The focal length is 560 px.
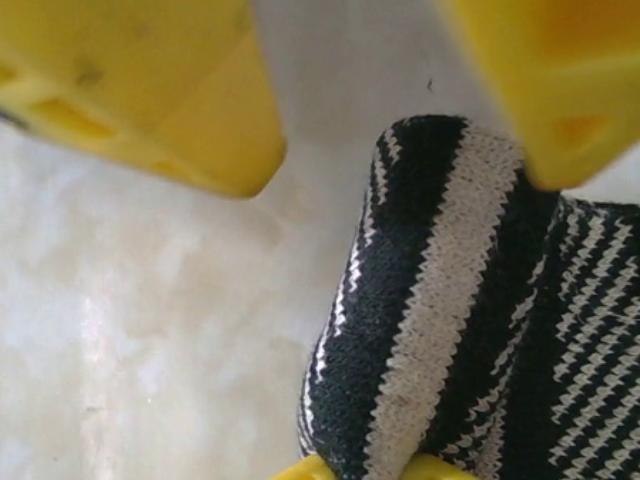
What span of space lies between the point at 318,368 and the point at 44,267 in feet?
0.23

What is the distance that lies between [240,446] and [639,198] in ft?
0.32

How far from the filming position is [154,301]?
0.388 feet

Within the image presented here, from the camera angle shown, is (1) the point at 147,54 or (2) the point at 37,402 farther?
(2) the point at 37,402

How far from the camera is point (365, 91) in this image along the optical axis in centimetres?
12.9

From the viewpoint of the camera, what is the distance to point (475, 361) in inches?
3.41

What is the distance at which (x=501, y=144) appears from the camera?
3.59 inches

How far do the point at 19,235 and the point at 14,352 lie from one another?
2.5 cm

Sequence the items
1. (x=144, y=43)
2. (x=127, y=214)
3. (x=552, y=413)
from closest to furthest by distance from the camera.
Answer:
(x=144, y=43) → (x=552, y=413) → (x=127, y=214)

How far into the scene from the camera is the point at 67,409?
0.372ft

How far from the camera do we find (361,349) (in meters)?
0.08

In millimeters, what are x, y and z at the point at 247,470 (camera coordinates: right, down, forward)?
(-14, 45, 107)

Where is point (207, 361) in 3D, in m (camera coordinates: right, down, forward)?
(-0.023, 0.025, 0.114)

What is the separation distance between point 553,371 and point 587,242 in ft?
0.09

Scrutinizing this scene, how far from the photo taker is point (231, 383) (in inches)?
4.43

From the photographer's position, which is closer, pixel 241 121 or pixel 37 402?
pixel 241 121

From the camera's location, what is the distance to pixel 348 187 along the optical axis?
12.3cm

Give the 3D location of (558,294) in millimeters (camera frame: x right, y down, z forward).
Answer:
(47, 11, 106)

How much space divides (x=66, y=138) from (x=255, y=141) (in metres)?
0.03

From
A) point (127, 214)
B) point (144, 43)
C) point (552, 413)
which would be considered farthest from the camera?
point (127, 214)

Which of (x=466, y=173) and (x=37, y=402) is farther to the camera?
(x=37, y=402)

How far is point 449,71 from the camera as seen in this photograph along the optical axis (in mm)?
129

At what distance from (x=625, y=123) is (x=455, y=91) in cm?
8.5
